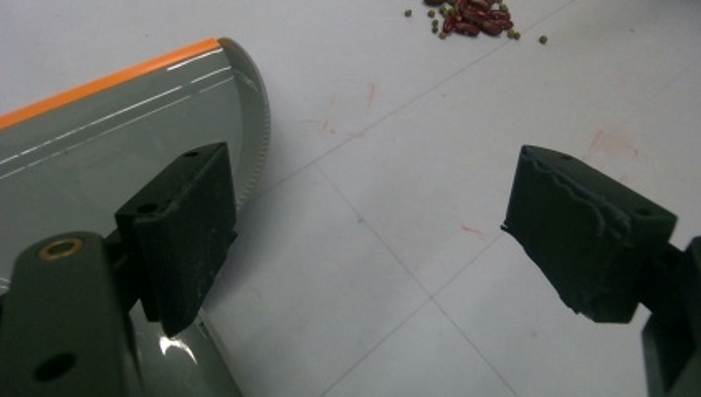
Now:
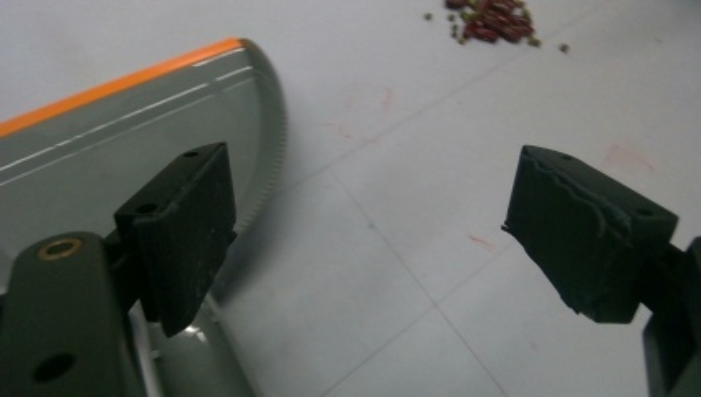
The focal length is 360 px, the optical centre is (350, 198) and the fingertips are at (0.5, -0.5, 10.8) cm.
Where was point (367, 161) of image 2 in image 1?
[354, 155]
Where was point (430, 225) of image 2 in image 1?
[421, 217]
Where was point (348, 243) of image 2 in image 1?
[337, 239]
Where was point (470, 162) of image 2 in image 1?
[458, 153]
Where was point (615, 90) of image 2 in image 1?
[596, 78]
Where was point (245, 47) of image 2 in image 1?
[224, 47]
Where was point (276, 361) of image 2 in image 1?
[268, 364]
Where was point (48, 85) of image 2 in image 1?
[12, 91]
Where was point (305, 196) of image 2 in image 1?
[291, 193]
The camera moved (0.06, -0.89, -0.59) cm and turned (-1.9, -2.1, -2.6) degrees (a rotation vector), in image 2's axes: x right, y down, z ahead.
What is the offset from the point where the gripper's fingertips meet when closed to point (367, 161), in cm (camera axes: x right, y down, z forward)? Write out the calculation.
Match in image 1: (354, 155)
Lens distortion: small
Without the rotation = (354, 155) rotated by (1.9, 2.1, 2.6) degrees = (369, 143)
Disparity in y = 143 - 161 = -18 px
Pixels from centre = 143 - 198 = -55 px
Depth = (focal length · move down - pixels from centre · move ahead) / disparity = (360 · (-0.89) - (-55) · (-0.59)) / (-18) = (-320.4 - 32.45) / (-18) = -352.85 / (-18) = 19.6 cm
Right of the camera = (x - centre x) · depth / focal length = (367 - 350) · 19.6 / 360 = 0.9 cm
Down from the camera = (y - centre y) · depth / focal length = (161 - 198) · 19.6 / 360 = -2.0 cm
Offset = (right, down, depth) - fingertips = (0.9, -2.0, 19.6) - (0.5, -0.5, 10.8) = (0.4, -1.5, 8.8) cm
Is that point where the fingertips would close? no
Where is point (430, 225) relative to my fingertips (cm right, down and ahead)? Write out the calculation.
Match in image 1: (421, 217)
Lens distortion: small
Without the rotation = (421, 217) rotated by (1.9, 2.1, 2.6) degrees = (434, 209)
Disparity in y = 209 - 225 = -16 px
Pixels from centre = 209 - 198 = 11 px
Depth = (focal length · move down - pixels from centre · move ahead) / disparity = (360 · (-0.89) - 11 · (-0.59)) / (-16) = (-320.4 - (-6.49)) / (-16) = -313.91 / (-16) = 19.6 cm
Right of the camera = (x - centre x) · depth / focal length = (430 - 350) · 19.6 / 360 = 4.4 cm
Down from the camera = (y - centre y) · depth / focal length = (225 - 198) · 19.6 / 360 = 1.5 cm
Offset = (right, down, depth) - fingertips = (4.4, 1.5, 19.6) - (0.5, -0.5, 10.8) = (3.9, 2.0, 8.8) cm
Is that point where the fingertips would close? no
